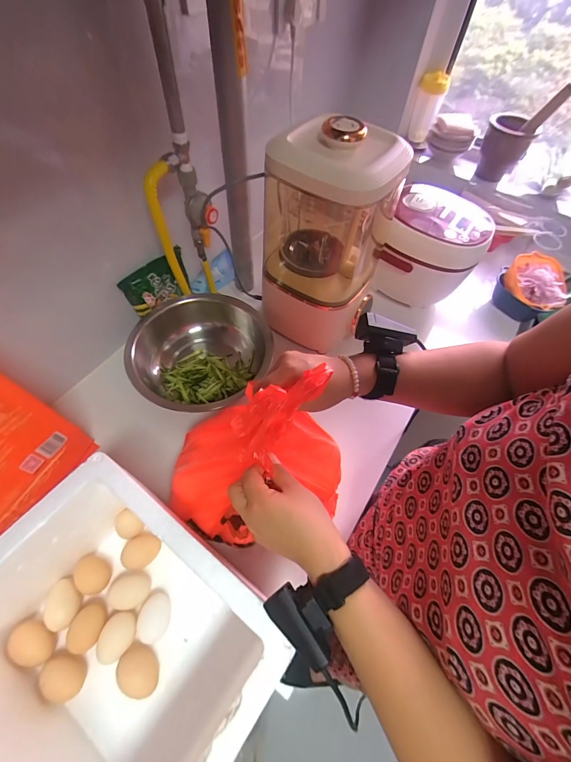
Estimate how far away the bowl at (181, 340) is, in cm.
68.7
